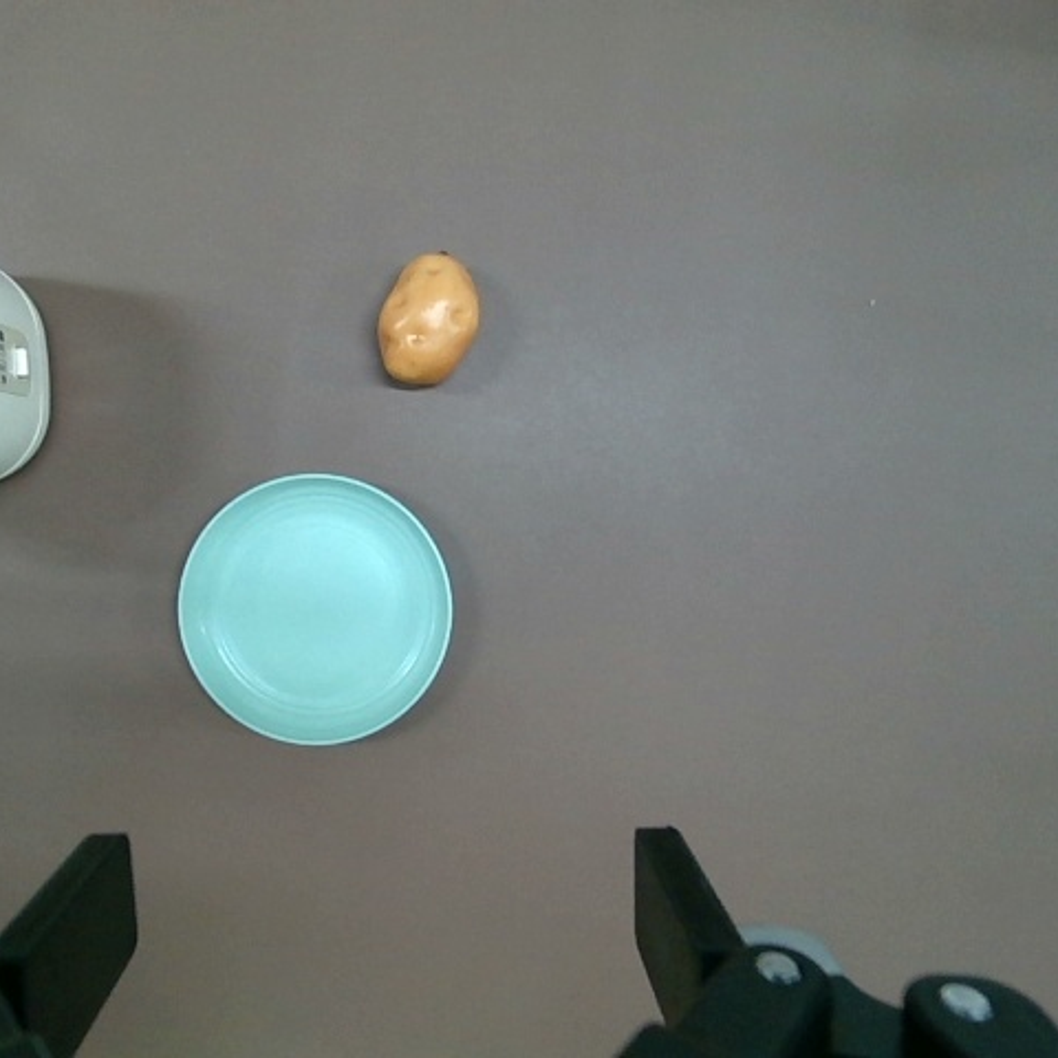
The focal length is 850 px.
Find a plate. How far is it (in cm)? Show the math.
Location: (316, 607)
Opposite edges: (177, 610), (452, 610)
Apparent size = 452 − 177 = 275 px
True size ≈ 20.0 cm
Distance from the camera = focal length × true size ÷ apparent size = 850 × 20.0 ÷ 275 = 61.8 cm
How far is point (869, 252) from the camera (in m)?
0.636
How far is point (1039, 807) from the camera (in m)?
0.663
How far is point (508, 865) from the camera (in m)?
0.655
